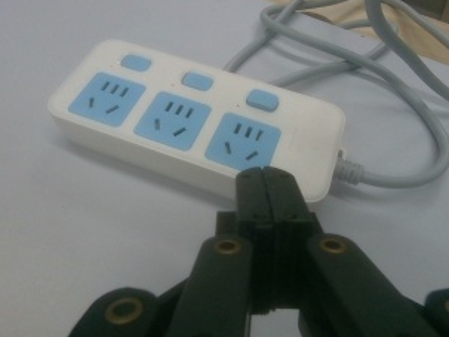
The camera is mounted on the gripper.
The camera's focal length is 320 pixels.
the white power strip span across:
0.073 m
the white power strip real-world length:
0.165 m
